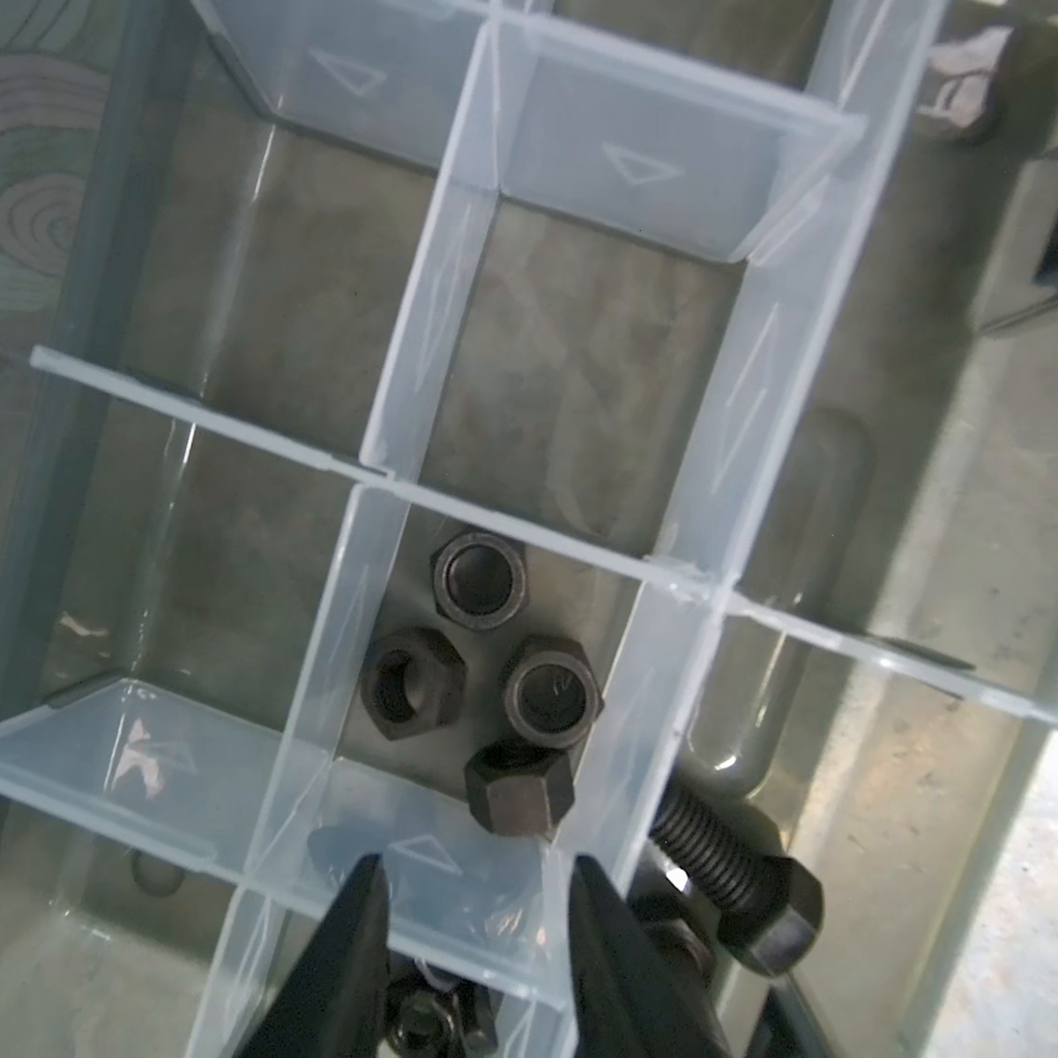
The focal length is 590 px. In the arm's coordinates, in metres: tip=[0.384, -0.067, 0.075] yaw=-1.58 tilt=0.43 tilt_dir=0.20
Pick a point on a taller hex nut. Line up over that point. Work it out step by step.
Taller hex nut: at (414, 666)
Spot straight below the gripper: (499, 752)
Gap right in the image ≈ -0.023 m
Gap up in the image ≈ 0.017 m
Image right, in the arm's axes = (cos(yaw), sin(yaw)) = (cos(-1.58), sin(-1.58)) = (-0.009, -1.000)
Image up, in the arm's axes = (-sin(yaw), cos(yaw)) = (1.000, -0.009)
Move = gap right × image right + gap up × image up = -0.023 × (-0.009, -1.000) + 0.017 × (1.000, -0.009) = (0.017, 0.023) m
Target = tip + move = (0.384, -0.067) + (0.017, 0.023) = (0.401, -0.044) m
Length of the move = √(0.017² + 0.023²) = 0.029 m
Lined up before the move (within 0.02 m)? 0.029 ≥ 0.02, so no
